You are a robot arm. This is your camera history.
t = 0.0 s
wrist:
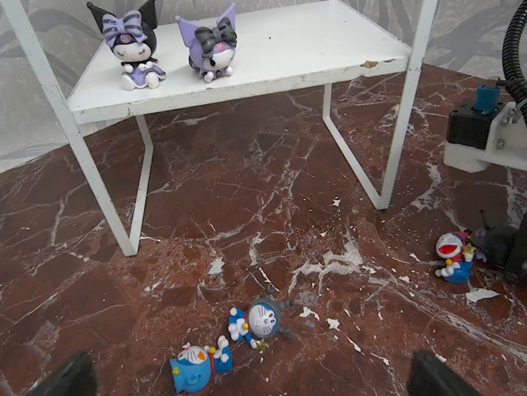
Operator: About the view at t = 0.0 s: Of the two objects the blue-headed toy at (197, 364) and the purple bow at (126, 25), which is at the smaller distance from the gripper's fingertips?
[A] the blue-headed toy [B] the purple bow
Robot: A
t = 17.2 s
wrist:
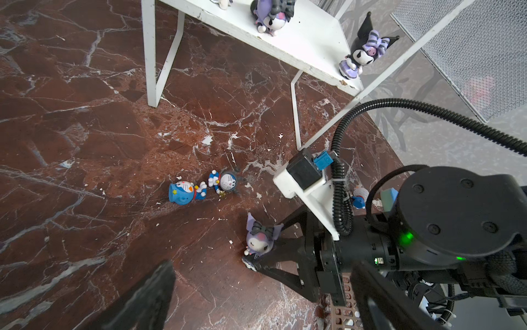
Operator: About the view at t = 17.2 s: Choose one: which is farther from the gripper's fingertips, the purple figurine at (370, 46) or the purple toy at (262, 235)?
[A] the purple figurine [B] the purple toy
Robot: A
